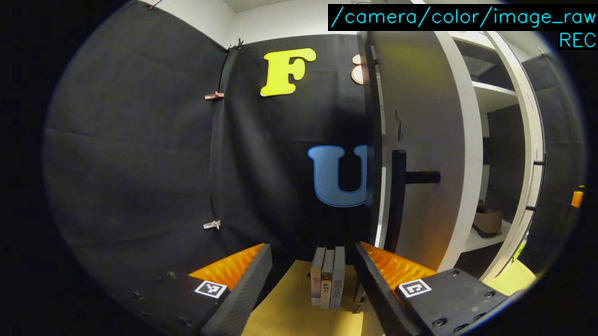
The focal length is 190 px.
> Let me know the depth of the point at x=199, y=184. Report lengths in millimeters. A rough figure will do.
725 mm
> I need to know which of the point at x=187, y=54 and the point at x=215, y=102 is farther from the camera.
the point at x=215, y=102
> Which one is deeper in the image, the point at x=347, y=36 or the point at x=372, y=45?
the point at x=347, y=36
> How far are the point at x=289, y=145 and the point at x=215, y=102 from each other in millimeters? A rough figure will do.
453 mm
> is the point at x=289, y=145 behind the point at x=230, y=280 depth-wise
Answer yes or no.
yes
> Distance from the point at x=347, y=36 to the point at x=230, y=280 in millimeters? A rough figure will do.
1154 mm
